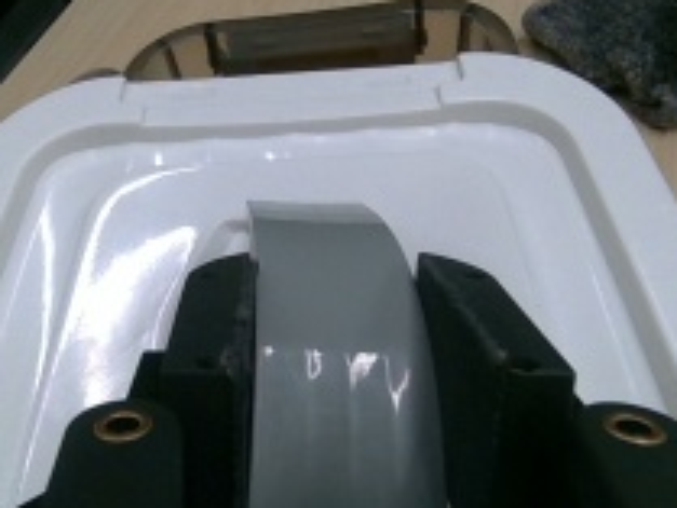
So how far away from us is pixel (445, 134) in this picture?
18.6 centimetres

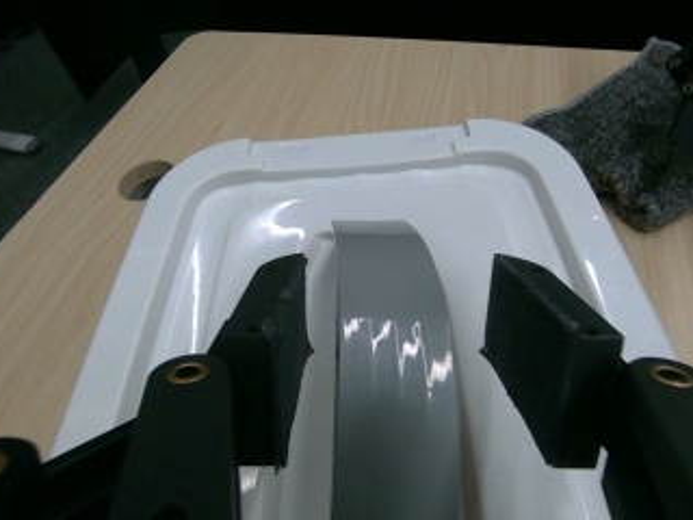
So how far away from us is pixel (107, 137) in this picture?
44.3 centimetres

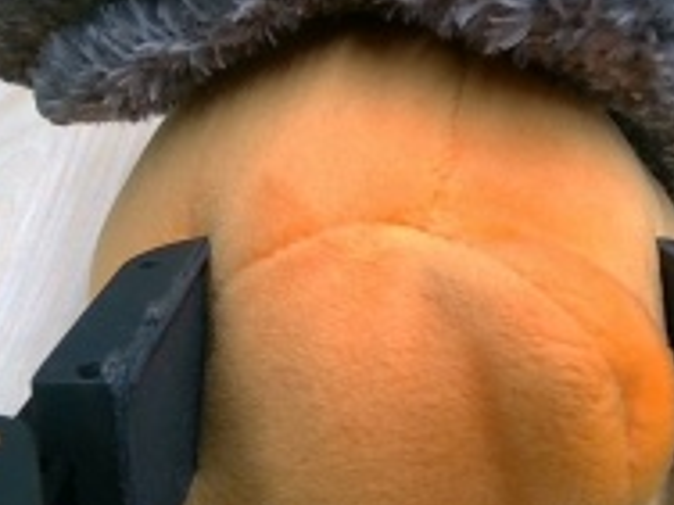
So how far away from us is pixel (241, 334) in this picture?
8.4 centimetres

